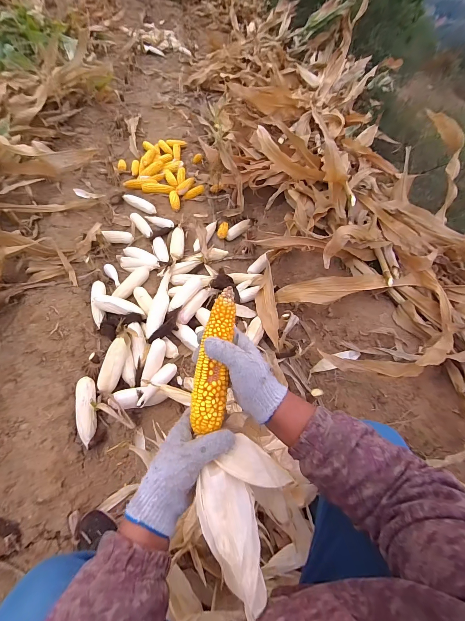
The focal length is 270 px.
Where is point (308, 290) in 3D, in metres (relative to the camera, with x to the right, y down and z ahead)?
(0.285, -0.076, 1.008)

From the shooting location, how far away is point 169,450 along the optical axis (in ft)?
1.165

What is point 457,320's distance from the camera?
98.4 centimetres

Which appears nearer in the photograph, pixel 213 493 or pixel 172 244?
pixel 213 493

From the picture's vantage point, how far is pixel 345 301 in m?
1.113

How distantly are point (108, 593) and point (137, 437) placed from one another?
0.587 metres

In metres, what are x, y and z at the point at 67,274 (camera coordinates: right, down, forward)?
(-0.678, -0.147, 1.109)

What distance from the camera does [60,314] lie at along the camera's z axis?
3.285 ft

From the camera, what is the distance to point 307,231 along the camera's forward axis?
1.099 metres

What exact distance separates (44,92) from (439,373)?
8.261 ft

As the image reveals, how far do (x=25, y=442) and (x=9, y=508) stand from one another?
0.153m

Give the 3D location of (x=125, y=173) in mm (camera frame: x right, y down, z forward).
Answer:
(-654, -838, 1643)

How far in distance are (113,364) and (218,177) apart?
110.4cm

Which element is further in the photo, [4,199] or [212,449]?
[4,199]

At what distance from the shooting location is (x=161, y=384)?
82.8cm

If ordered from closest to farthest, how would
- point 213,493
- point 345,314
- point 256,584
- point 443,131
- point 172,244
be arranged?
point 256,584
point 213,493
point 345,314
point 172,244
point 443,131

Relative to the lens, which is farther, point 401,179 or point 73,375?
point 401,179

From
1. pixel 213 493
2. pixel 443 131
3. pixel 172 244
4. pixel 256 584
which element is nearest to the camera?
pixel 256 584

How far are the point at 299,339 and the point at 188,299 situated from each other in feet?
1.548

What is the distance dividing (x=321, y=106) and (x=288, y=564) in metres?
2.519

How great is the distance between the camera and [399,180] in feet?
4.888

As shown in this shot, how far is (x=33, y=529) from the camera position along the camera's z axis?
655 mm

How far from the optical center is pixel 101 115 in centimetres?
193.8
